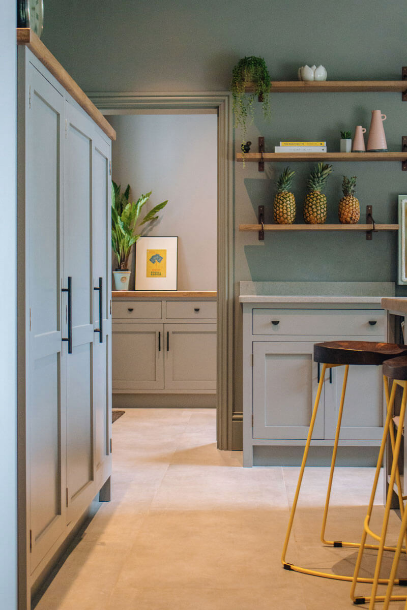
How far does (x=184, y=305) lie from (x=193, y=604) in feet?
11.2

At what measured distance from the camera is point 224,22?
146 inches

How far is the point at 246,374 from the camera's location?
3334 millimetres

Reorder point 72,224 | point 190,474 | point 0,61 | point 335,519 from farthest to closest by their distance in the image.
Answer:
point 190,474, point 335,519, point 72,224, point 0,61

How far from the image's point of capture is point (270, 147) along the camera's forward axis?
12.3 feet

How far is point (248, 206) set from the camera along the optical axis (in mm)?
3752

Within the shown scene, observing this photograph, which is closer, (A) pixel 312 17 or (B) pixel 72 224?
(B) pixel 72 224

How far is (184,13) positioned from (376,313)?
2.27 meters

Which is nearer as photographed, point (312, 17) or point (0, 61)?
point (0, 61)

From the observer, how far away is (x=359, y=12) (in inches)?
145

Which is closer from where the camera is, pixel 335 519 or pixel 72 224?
pixel 72 224

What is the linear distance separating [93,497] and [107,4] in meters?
3.07

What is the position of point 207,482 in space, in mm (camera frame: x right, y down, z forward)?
(23, 949, 3070)

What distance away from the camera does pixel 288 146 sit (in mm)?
3629

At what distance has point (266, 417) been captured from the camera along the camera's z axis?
3326 millimetres

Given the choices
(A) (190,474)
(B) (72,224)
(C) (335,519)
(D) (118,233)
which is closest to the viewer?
(B) (72,224)

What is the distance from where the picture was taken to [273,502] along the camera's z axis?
2.75 meters

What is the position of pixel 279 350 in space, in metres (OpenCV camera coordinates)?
(0.44, 0.26, 3.33)

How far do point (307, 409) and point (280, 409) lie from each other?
6.2 inches

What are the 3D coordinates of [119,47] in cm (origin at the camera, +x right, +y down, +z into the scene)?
(-55, -169, 375)

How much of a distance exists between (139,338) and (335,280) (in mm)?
2012

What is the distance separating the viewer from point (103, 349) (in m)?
2.63

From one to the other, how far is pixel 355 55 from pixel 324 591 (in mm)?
3185
